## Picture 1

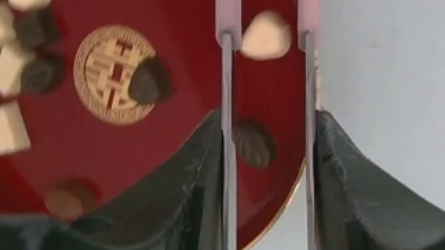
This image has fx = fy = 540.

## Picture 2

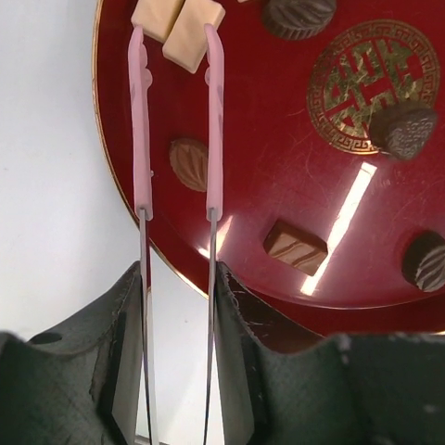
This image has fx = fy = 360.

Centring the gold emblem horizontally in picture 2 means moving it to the left.
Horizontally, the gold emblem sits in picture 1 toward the left.
